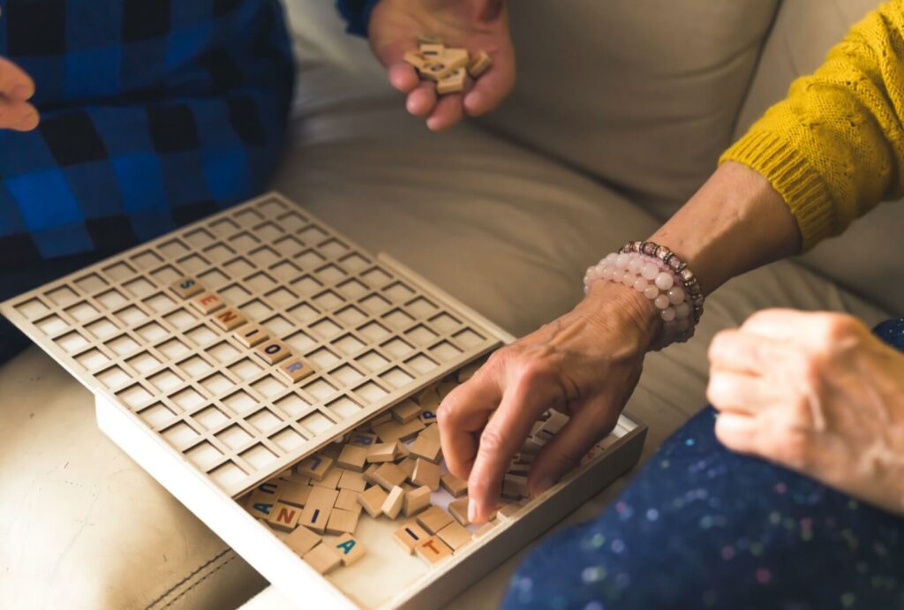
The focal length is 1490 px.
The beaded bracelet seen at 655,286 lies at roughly 0.961 m from the camera.
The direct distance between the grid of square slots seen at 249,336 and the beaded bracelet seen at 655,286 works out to 0.283 m.
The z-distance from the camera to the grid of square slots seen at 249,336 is 1.032 m.
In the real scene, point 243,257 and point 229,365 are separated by 0.132 m, point to point.
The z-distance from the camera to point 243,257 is 1.119 m.
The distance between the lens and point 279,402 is 0.985 m.
